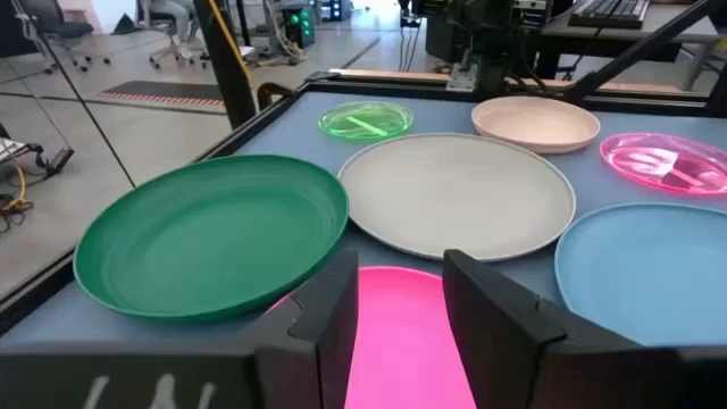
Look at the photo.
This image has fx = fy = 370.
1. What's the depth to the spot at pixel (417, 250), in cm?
Looks like 33.5 cm.
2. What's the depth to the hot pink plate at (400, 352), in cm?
Looks like 25.9 cm.
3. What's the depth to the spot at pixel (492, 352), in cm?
Looks like 7.4 cm.
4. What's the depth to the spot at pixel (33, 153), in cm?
Looks like 249.9 cm.
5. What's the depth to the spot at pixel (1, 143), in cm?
Looks like 230.0 cm.
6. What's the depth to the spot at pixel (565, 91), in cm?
Looks like 65.6 cm.
